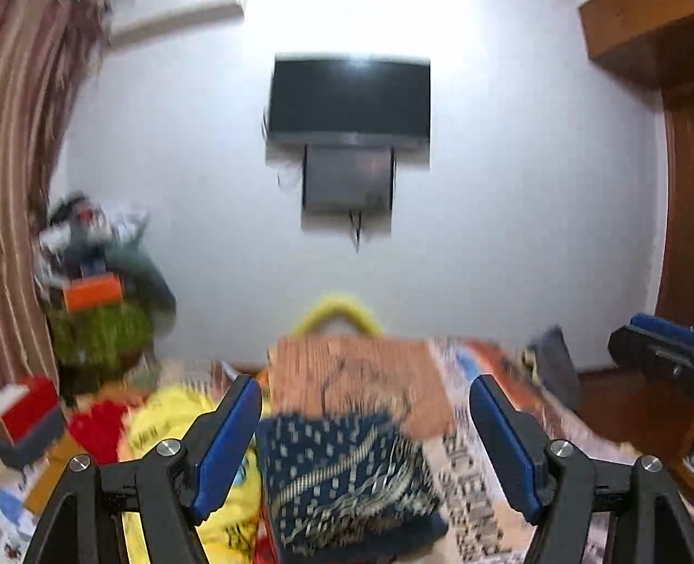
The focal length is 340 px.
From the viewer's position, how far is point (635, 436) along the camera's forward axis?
1.132 meters

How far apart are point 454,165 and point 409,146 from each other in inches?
10.01

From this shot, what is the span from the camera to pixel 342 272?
1592mm

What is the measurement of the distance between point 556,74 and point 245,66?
1670 millimetres

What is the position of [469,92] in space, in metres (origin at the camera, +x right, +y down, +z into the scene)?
(0.589, -0.944, 1.407)

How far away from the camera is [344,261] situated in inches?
62.22

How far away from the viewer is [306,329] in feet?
5.317

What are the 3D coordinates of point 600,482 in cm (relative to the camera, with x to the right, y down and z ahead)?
(6.3, 5.0, 5.5)

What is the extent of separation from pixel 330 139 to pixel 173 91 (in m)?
0.903

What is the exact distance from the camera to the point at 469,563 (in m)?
0.298

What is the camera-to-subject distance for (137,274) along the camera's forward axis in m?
1.331

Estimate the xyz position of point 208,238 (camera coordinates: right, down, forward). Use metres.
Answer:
(-0.673, -0.213, 1.543)

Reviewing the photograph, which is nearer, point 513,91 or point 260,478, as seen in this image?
point 260,478

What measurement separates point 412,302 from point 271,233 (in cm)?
75.3

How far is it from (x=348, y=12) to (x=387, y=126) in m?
0.703

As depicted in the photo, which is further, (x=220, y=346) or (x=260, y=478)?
(x=220, y=346)

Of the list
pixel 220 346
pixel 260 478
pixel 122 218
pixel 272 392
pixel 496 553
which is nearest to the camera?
pixel 496 553

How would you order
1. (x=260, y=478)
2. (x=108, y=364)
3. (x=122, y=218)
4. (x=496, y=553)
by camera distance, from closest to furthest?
1. (x=496, y=553)
2. (x=260, y=478)
3. (x=108, y=364)
4. (x=122, y=218)

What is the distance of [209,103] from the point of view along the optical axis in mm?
1403

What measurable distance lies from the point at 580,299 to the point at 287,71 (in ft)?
6.508

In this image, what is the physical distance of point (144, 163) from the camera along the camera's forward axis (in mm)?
1451

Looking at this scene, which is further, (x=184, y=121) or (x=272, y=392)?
(x=184, y=121)

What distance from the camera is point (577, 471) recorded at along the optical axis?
2.35 inches
